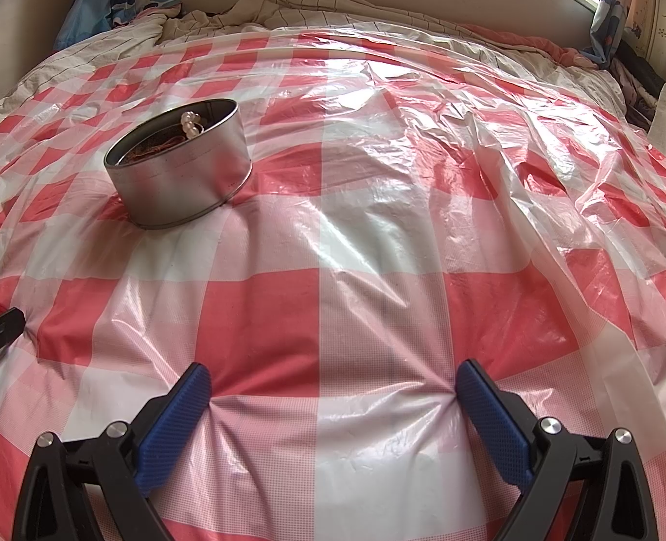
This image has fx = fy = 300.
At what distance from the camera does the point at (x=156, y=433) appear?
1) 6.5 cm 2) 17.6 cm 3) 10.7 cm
1
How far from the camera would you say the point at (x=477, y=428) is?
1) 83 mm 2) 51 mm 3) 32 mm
1
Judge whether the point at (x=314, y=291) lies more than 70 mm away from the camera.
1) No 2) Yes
2
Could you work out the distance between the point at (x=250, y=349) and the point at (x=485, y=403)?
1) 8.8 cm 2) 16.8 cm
1
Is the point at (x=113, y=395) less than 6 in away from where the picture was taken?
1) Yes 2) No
1
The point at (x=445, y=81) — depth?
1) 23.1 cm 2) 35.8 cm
2
